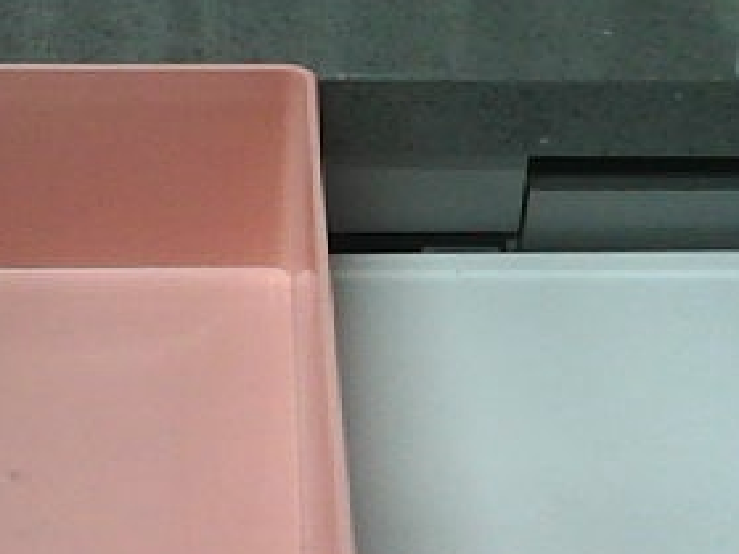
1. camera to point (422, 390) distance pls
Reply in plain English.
The estimated depth of point (422, 390) from the camera is 55.5 cm.
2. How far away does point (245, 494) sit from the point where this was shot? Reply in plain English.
From where the picture was taken, point (245, 494) is about 49.2 cm away.
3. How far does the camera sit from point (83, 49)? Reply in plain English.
In this image, the depth of point (83, 49) is roughly 60.4 cm.
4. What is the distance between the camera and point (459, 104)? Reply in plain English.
Measured from the camera, point (459, 104) is 60.4 cm away.
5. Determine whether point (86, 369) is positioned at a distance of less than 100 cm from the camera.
yes
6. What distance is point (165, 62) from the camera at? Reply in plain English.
The scene depth at point (165, 62) is 60.1 cm.
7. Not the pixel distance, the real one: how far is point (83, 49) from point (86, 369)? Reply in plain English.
As the crow flies, point (83, 49) to point (86, 369) is 15.2 cm.
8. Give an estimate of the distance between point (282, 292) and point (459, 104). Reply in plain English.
The direct distance between point (282, 292) and point (459, 104) works out to 11.8 cm.
